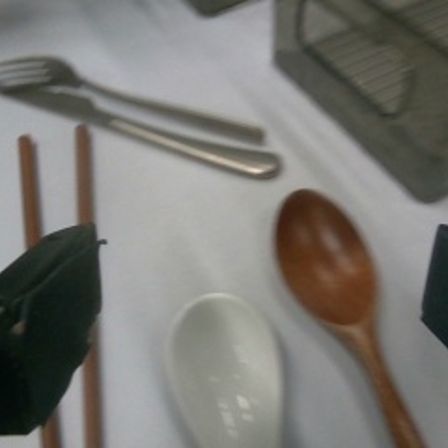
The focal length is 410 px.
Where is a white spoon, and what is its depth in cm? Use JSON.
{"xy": [223, 368], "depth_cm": 15.7}
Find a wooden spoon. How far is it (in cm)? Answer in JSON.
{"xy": [335, 271], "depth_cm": 17.1}
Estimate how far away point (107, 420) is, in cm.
16.0
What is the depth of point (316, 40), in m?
0.226
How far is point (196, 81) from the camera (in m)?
0.273
